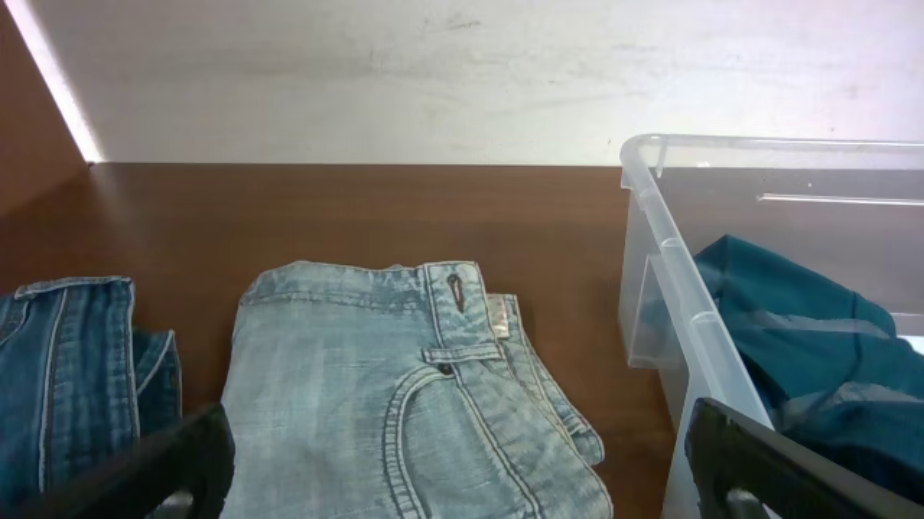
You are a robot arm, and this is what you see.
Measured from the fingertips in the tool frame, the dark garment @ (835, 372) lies 18.0 cm right, 7.5 cm down and 10.7 cm forward.
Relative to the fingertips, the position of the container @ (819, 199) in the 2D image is higher.
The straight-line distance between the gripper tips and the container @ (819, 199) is 34.0 cm.
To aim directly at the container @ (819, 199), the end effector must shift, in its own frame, down.
